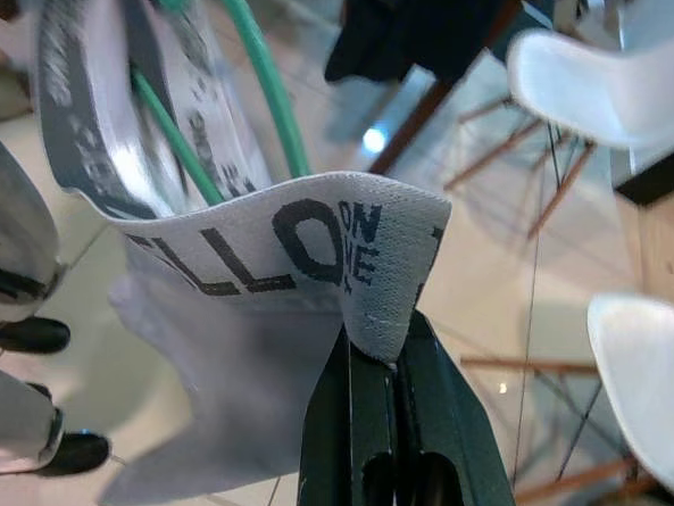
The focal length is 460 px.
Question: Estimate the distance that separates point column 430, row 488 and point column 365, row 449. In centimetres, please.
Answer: ~1.1 cm

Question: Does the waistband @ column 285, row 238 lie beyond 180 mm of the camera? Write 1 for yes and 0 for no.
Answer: 0

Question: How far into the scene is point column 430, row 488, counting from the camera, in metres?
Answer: ~0.066 m

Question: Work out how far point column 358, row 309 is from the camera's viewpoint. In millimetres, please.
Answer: ~73 mm

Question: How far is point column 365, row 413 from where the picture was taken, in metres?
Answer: ~0.070 m

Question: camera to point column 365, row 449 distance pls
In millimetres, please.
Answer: ~67 mm

